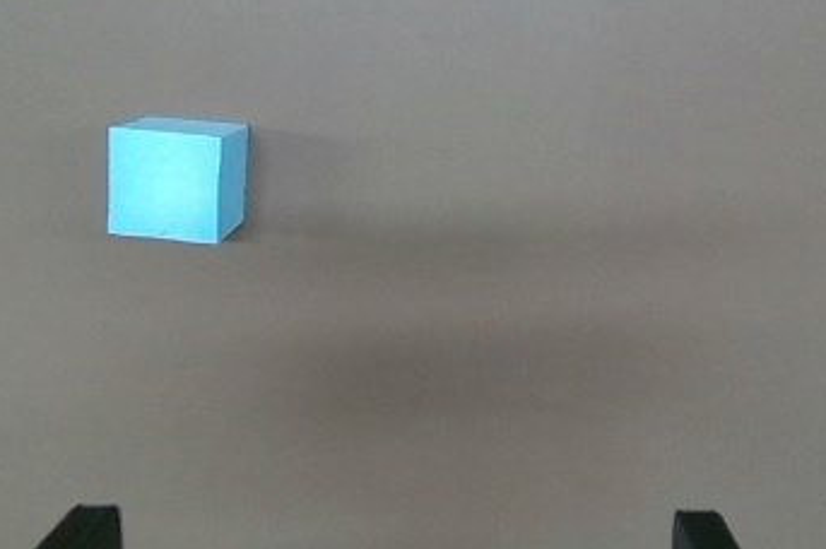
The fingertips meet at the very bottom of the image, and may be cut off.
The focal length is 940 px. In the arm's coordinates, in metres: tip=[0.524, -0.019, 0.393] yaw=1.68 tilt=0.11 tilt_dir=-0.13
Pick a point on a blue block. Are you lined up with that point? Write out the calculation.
Blue block: pixel (179, 184)
Going straight down, the gripper lands at: (460, 149)
Offset right in the picture ≈ -0.151 m
Offset up in the picture ≈ -0.007 m
Picture right, in the arm's axes = (cos(yaw), sin(yaw)) = (cos(1.68), sin(1.68)) = (-0.109, 0.994)
Picture up, in the arm's axes = (-sin(yaw), cos(yaw)) = (-0.994, -0.109)
Move = offset right * picture right + offset up * picture up = -0.151 * (-0.109, 0.994) + (-0.007) * (-0.994, -0.109) = (0.023, -0.149) m
New position = tip + move = (0.524, -0.019) + (0.023, -0.149) = (0.547, -0.168) m
Length of the move = sqrt(0.023^2 + (-0.149)^2) = 0.151 m
Lined up (within 0.02 m)? 0.151 >= 0.02, so no
